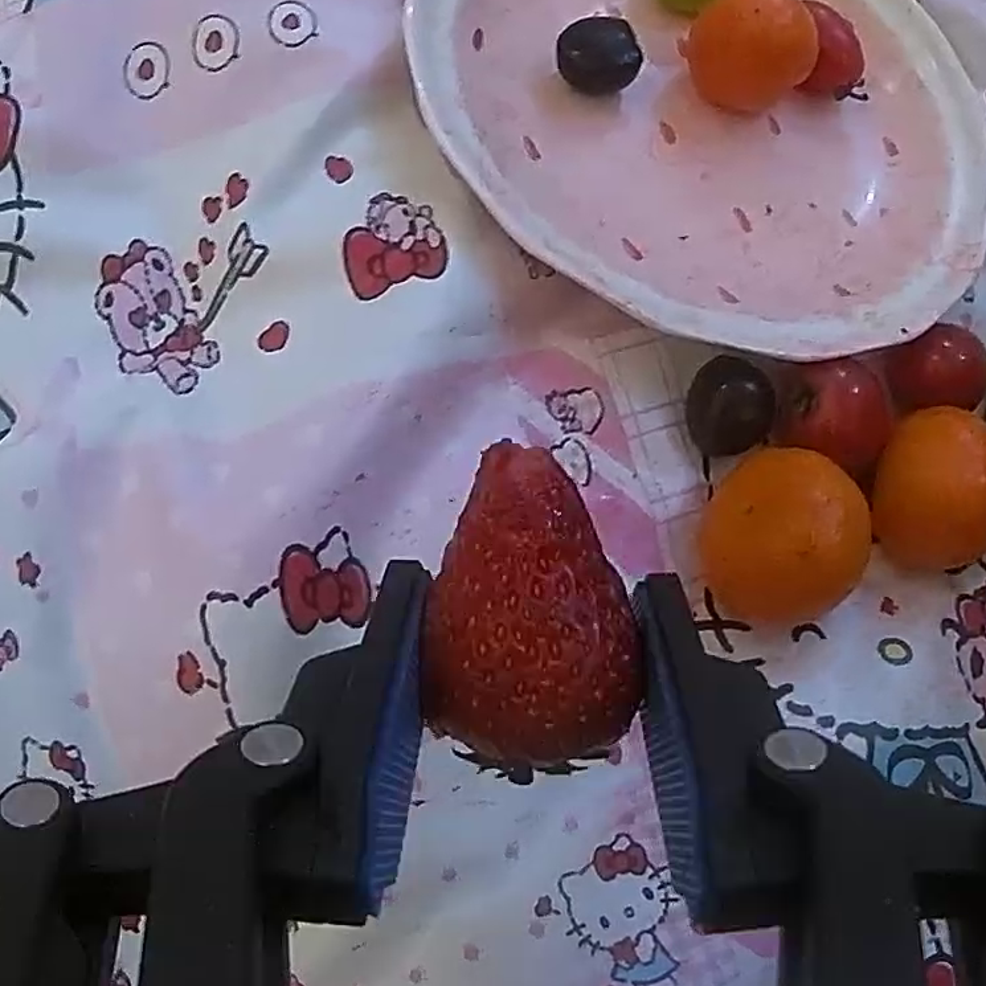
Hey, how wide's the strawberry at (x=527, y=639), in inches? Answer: 1.0 in
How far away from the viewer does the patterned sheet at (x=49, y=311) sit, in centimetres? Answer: 18.5 cm
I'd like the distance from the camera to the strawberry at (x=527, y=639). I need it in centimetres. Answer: 9.6 cm
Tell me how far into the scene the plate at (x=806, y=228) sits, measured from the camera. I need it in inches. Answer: 9.7 in
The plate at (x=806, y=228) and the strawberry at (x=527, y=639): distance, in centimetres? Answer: 19.1 cm
